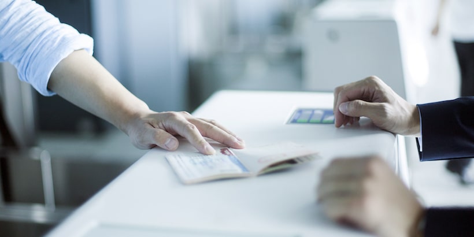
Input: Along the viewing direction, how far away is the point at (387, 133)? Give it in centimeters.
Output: about 102.2 centimeters
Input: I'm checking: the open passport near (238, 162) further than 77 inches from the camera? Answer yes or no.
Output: no
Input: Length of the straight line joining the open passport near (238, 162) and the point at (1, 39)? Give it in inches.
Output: about 15.6 inches
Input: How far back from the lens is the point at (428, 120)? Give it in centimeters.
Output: about 105.8 centimeters
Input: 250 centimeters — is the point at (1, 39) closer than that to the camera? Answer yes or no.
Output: yes
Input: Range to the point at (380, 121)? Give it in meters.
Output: about 1.026 meters
